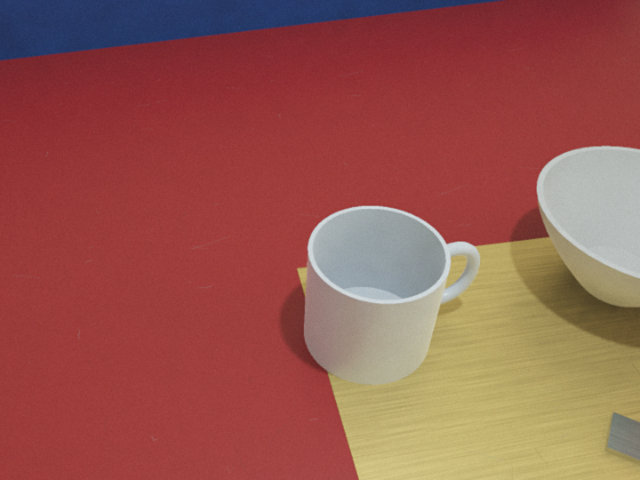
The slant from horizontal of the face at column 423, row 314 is 89 deg.
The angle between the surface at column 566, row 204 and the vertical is 35 deg.
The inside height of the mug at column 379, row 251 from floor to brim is 8.2 centimetres.
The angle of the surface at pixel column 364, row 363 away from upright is 0 deg.
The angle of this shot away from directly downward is 48 deg.
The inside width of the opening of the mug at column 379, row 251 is 9.1 centimetres.
